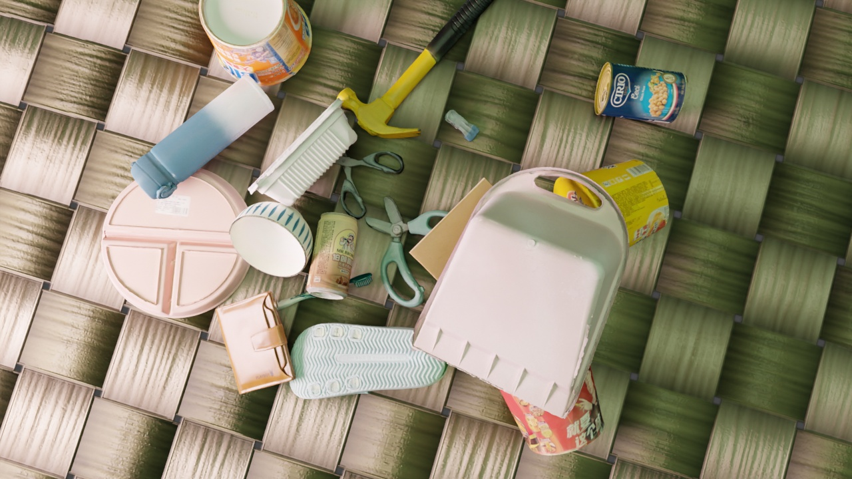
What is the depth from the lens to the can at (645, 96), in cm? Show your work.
Opposite edges: (595, 88), (683, 99)
Actual size across the view ≈ 13.0 cm
Size in pixels = √((683 − 595)² + (99 − 88)²) = 89 px
Focal length ≈ 610 px
Depth = focal length × actual size / size in pixels = 610 × 13.0 / 89 = 89.1 cm
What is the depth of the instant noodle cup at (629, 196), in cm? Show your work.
Opposite edges: (559, 177), (647, 237)
Actual size across the view ≈ 14.9 cm
Size in pixels = √((647 − 559)² + (237 − 177)²) = 107 px
Depth = focal length × actual size / size in pixels = 610 × 14.9 / 107 = 84.9 cm
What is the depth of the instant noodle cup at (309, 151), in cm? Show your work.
Opposite edges: (249, 192), (341, 101)
Actual size across the view ≈ 18.2 cm
Size in pixels = √((341 − 249)² + (192 − 101)²) = 129 px
Depth = focal length × actual size / size in pixels = 610 × 18.2 / 129 = 86.1 cm
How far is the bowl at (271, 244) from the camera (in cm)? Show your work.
Opposite edges: (230, 238), (313, 238)
Actual size across the view ≈ 11.8 cm
Size in pixels = 313 − 230 = 83 px
Depth = focal length × actual size / size in pixels = 610 × 11.8 / 83 = 86.7 cm
